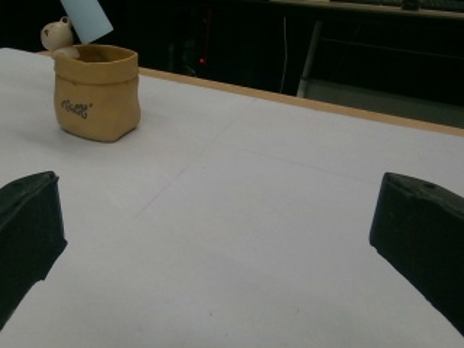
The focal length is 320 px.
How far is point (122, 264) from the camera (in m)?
0.183
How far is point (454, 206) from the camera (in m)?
0.068
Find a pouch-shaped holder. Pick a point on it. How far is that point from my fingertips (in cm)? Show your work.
Where the fingertips would meet: at (214, 192), depth ≈ 11.2 cm
Pouch-shaped holder: at (96, 77), depth ≈ 27.2 cm
Forward = object depth - fingertip depth = 27.2 - 11.2 = 16.0 cm
Right of the fingertips ≈ -8.9 cm
Down from the fingertips ≈ -9.0 cm
Total distance = √(forward² + right² + down²) = √(16.0² + (-8.9)² + (-9.0)²) = 20.4 cm
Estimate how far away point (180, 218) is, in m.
0.219
